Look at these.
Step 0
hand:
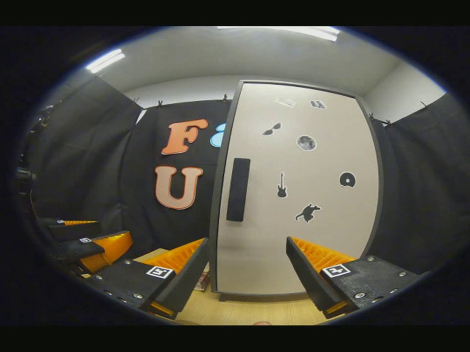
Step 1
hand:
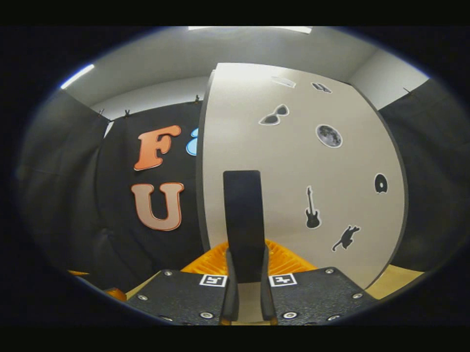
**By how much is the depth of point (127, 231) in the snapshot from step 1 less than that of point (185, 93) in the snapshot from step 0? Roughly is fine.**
85 cm

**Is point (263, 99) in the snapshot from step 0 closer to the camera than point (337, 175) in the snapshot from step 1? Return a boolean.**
False

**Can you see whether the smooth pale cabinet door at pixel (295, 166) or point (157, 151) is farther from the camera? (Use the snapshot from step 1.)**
Point (157, 151)

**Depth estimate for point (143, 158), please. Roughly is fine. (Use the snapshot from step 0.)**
93 cm

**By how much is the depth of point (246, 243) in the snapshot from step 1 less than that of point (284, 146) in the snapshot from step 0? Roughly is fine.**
20 cm

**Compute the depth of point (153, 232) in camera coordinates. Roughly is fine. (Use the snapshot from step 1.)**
69 cm

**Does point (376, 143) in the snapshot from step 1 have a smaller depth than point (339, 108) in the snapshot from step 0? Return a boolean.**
True

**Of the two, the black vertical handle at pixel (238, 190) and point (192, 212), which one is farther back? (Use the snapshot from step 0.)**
Point (192, 212)

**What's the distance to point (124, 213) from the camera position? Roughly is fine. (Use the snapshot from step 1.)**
69 cm

